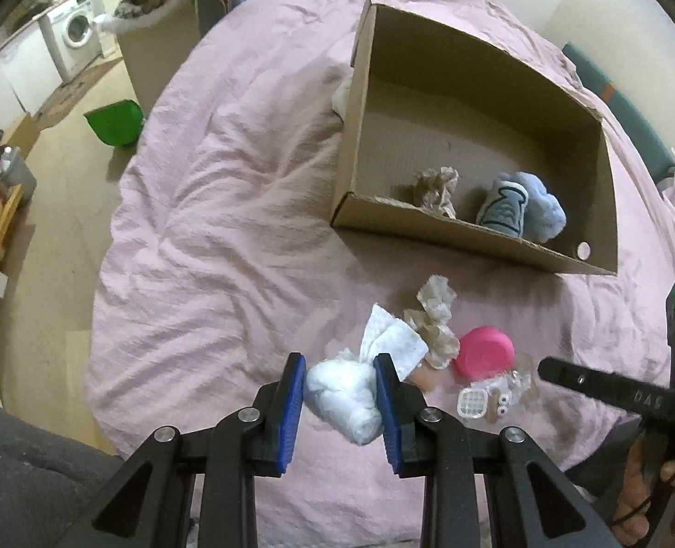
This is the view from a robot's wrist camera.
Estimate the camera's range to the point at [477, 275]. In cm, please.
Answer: Roughly 23.7 cm from the viewpoint.
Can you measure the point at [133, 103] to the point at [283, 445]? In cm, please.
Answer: Around 109.5 cm, point to point.
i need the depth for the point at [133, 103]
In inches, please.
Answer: Depth: 25.5 in.
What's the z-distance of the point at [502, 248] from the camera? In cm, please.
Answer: 19.7 cm, roughly.
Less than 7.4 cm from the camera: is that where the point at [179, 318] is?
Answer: No.
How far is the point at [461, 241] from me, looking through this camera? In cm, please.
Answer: That's 20.4 cm.
